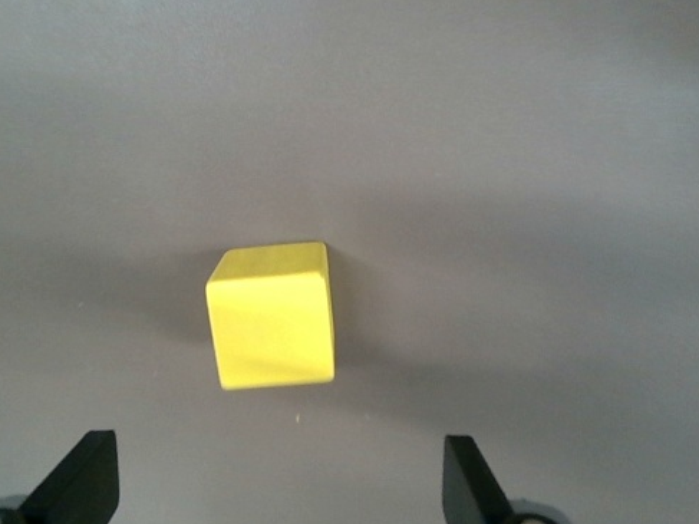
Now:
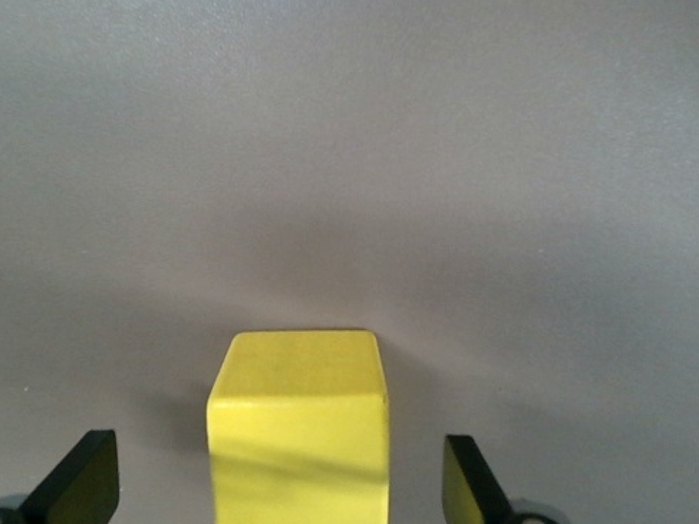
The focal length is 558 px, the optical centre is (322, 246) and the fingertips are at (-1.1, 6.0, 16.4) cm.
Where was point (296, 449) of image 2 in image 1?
[266, 306]
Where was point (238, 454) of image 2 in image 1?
[229, 315]
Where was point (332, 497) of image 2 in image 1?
[294, 339]
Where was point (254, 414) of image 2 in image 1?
[238, 287]
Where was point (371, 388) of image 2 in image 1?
[314, 268]
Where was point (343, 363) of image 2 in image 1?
[298, 258]
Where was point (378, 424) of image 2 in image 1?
[321, 288]
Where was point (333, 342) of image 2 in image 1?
[293, 248]
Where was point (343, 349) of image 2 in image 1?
[299, 251]
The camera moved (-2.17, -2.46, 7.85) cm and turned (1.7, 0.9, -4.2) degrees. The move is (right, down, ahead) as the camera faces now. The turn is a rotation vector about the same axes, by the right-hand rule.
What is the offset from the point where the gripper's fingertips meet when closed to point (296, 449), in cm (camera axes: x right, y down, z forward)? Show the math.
In image 1: (266, 306)
Lens distortion: small
Without the rotation = (266, 306) rotated by (-1.7, -0.9, 4.2) degrees = (252, 318)
Shift in y = 318 - 449 = -131 px
Pixels from centre = 318 - 246 = 72 px
Depth = (focal length · move down - pixels from centre · move ahead) / shift = (558 · (-2.46) - 72 · 7.85) / (-131) = (-1372.68 - 565.2) / (-131) = -1937.88 / (-131) = 14.8 cm
Right of the camera = (x - centre x) · depth / focal length = (296 - 322) · 14.8 / 558 = -0.7 cm
Down from the camera = (y - centre y) · depth / focal length = (449 - 246) · 14.8 / 558 = 5.4 cm
Offset = (right, down, depth) - fingertips = (-0.7, 5.4, 14.8) - (-1.1, 6.0, 16.4) = (0.4, -0.6, -1.6) cm
Would the fingertips close on that exact spot? yes
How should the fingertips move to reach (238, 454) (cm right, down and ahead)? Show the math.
In image 1: (229, 315)
Lens distortion: small
Without the rotation = (229, 315) rotated by (-1.7, -0.9, 4.2) degrees = (214, 325)
Shift in y = 325 - 454 = -129 px
Pixels from centre = 325 - 246 = 79 px
Depth = (focal length · move down - pixels from centre · move ahead) / shift = (558 · (-2.46) - 79 · 7.85) / (-129) = (-1372.68 - 620.15) / (-129) = -1992.83 / (-129) = 15.4 cm
Right of the camera = (x - centre x) · depth / focal length = (238 - 322) · 15.4 / 558 = -2.3 cm
Down from the camera = (y - centre y) · depth / focal length = (454 - 246) · 15.4 / 558 = 5.7 cm
Offset = (right, down, depth) - fingertips = (-2.3, 5.7, 15.4) - (-1.1, 6.0, 16.4) = (-1.2, -0.3, -1.0) cm
Would the fingertips close on that exact spot? yes
